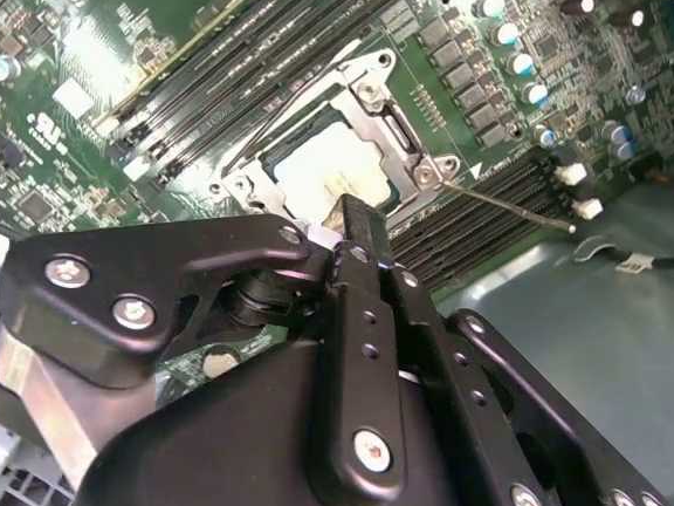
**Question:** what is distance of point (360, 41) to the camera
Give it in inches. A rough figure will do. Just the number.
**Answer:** 8

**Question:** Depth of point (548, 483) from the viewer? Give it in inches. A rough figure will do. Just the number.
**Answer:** 4

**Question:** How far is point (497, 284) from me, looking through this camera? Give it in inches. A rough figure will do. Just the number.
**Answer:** 10

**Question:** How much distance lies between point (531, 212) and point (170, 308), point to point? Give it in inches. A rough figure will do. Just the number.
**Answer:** 8

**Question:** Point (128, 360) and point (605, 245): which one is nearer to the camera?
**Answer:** point (128, 360)

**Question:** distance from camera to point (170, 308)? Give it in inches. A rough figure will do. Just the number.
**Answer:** 3

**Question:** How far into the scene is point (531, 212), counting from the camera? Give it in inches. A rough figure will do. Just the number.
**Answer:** 9

